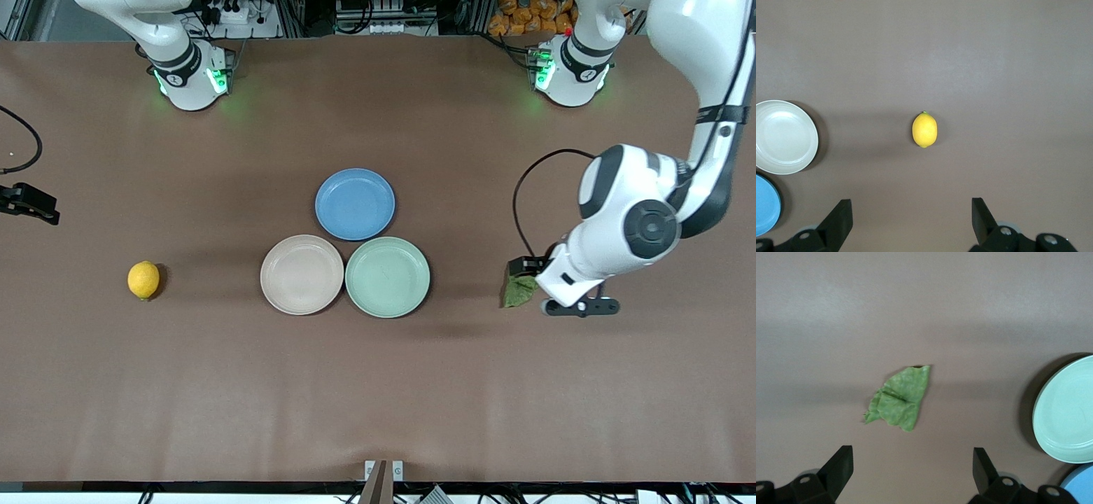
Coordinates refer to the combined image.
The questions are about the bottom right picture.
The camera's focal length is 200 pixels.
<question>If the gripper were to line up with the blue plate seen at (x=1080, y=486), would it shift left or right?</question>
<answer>right</answer>
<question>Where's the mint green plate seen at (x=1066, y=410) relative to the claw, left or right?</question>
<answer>right</answer>
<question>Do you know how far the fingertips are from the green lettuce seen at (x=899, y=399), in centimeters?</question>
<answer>16.7 cm</answer>
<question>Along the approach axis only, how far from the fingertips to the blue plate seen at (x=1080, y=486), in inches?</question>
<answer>8.5 in</answer>
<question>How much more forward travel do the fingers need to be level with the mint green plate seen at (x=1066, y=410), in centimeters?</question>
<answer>18.0 cm</answer>
